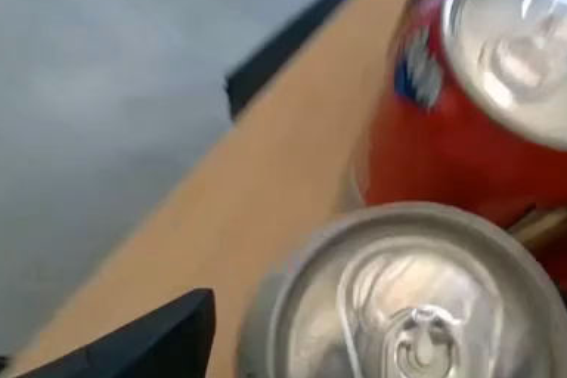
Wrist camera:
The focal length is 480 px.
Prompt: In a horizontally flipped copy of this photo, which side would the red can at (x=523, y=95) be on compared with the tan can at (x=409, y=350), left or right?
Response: left

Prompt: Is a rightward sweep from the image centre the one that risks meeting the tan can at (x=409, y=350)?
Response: yes

